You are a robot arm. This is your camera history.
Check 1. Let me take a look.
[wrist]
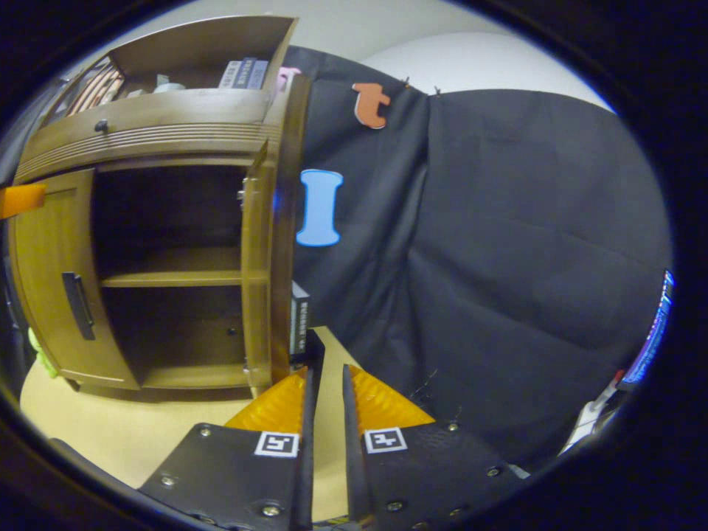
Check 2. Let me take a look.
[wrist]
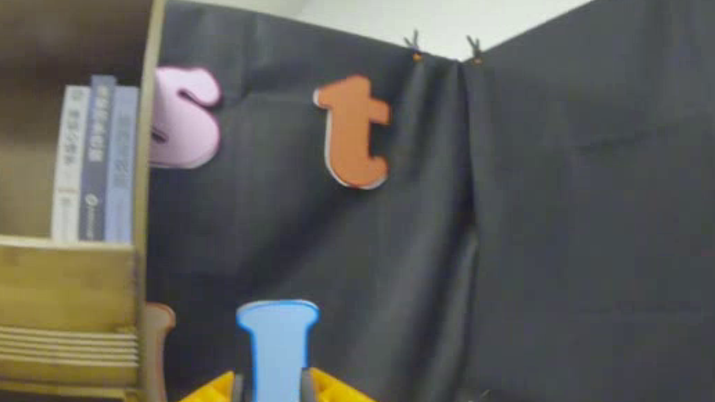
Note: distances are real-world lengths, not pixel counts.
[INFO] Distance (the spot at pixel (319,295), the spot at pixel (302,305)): 0.043 m
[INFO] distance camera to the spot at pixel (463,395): 0.904 m
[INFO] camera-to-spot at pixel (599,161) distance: 0.764 m
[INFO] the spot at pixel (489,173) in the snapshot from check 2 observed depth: 0.988 m
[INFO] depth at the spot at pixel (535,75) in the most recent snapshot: 0.911 m
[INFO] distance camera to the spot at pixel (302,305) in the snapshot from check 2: 0.813 m
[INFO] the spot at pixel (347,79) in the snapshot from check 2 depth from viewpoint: 0.999 m
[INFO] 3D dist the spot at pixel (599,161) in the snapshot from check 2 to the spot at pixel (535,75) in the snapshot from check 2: 0.278 m
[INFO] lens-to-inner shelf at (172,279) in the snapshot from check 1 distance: 0.310 m
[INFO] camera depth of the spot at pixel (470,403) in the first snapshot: 0.724 m
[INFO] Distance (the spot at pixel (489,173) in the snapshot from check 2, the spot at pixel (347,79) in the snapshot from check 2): 0.409 m
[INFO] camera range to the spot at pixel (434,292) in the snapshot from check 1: 0.903 m
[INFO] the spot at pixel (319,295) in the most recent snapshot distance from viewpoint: 0.840 m
